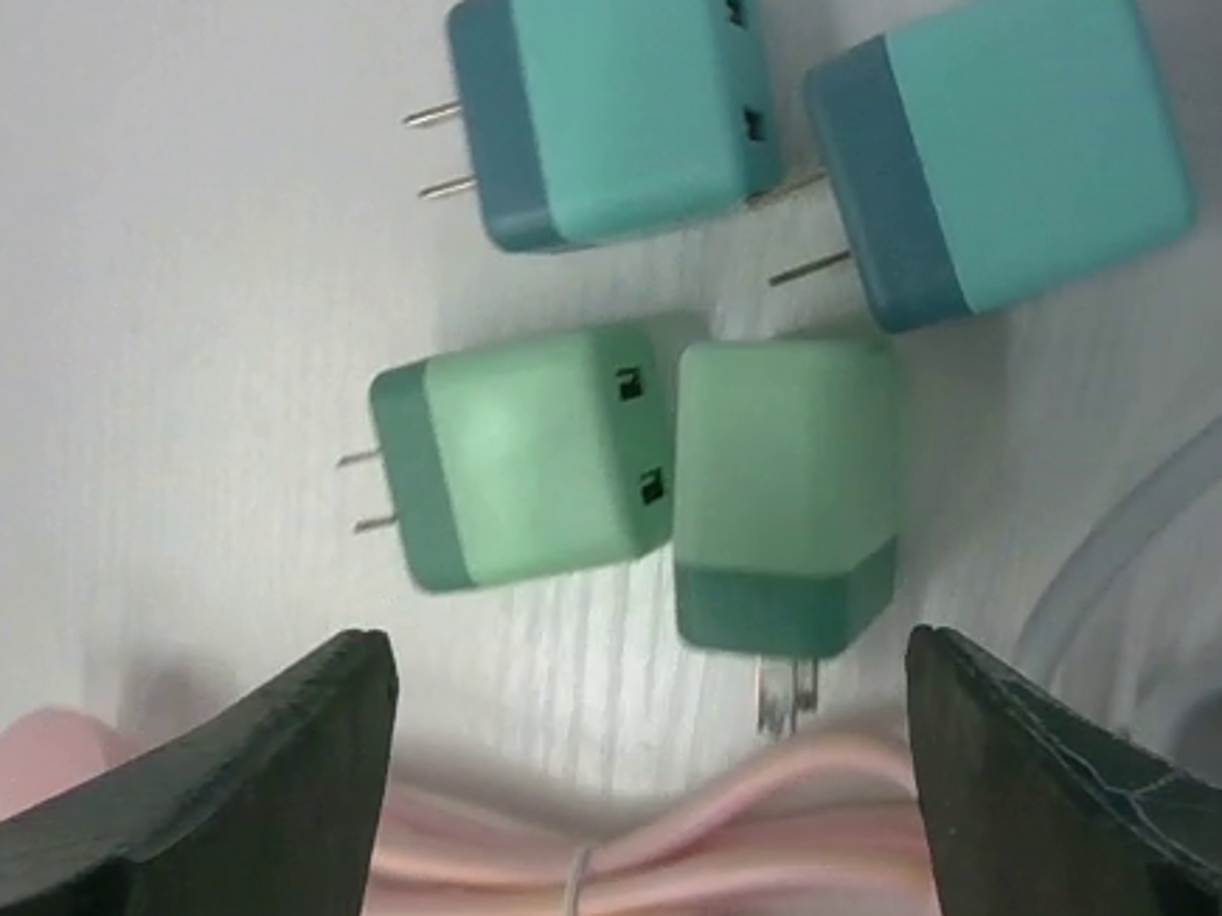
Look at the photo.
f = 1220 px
Q1. will need to grip the teal charger seen at (990, 113), how wide is it
A1. 44 millimeters

Q2. Camera distance of the teal charger seen at (990, 113)?
A2. 164 millimeters

Q3. How far is the teal charger seen at (990, 113) located from the plug seen at (608, 102)?
A3. 57 millimeters

